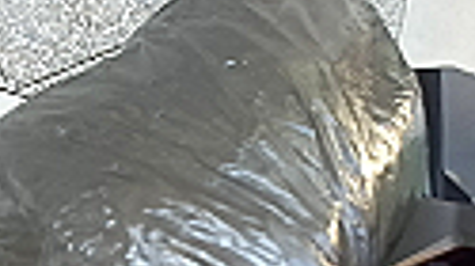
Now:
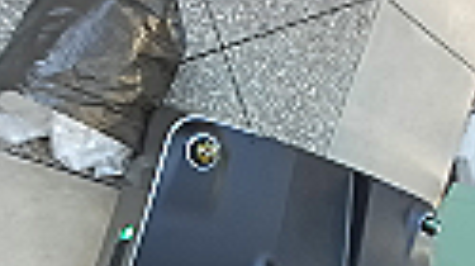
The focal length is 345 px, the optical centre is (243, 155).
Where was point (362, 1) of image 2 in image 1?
out of view
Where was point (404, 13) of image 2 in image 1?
out of view
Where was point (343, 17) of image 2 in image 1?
out of view
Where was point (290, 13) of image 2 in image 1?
out of view
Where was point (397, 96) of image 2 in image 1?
[464, 26]
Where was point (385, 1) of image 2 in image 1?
out of view
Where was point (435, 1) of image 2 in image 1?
out of view
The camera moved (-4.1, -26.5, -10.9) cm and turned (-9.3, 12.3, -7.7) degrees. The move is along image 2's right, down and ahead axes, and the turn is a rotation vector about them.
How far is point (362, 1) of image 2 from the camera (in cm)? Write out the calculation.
Match in image 1: out of view, so can't triangulate
Estimated depth: about 105.6 cm
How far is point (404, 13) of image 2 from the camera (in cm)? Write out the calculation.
Match in image 1: out of view, so can't triangulate
Estimated depth: about 113.6 cm
